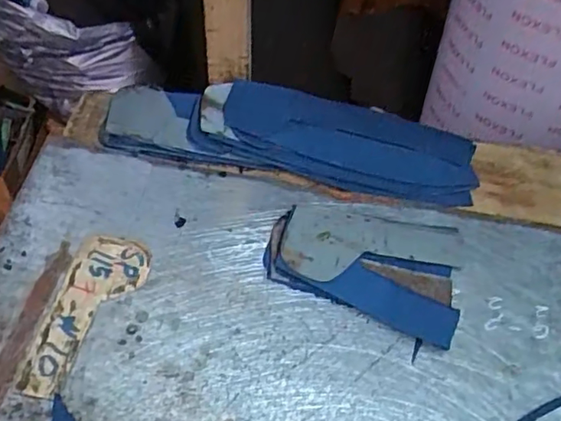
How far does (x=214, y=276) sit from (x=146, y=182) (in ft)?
0.355

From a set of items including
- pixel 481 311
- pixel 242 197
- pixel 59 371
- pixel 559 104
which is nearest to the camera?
pixel 59 371

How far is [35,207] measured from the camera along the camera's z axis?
1.530ft

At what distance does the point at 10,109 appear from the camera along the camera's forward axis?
1.417m

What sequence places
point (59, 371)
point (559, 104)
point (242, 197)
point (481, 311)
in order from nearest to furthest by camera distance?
point (59, 371) < point (481, 311) < point (242, 197) < point (559, 104)

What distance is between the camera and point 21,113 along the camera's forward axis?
1.410 meters

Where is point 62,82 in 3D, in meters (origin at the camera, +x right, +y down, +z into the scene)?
(-0.477, -0.280, 1.271)

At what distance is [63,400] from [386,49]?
3.674 ft

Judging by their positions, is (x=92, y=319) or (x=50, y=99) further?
(x=50, y=99)

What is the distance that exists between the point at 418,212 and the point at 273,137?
135mm

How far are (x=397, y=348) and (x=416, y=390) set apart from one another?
0.101 ft

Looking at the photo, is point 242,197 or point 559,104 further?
point 559,104

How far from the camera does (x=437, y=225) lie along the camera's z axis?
46.9 cm

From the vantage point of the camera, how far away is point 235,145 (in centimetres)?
49.4

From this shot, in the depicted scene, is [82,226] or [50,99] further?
[50,99]

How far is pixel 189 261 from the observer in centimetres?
44.7

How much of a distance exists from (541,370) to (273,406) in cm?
18.9

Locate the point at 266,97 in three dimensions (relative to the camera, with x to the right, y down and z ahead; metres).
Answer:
(-0.012, -0.095, 0.491)

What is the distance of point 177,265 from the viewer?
0.444 metres

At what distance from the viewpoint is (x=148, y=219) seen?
46.9 centimetres

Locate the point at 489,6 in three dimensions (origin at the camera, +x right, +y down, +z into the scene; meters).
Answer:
(0.251, -0.245, 0.699)

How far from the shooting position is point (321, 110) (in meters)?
0.491

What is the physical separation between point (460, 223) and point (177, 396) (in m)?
0.258
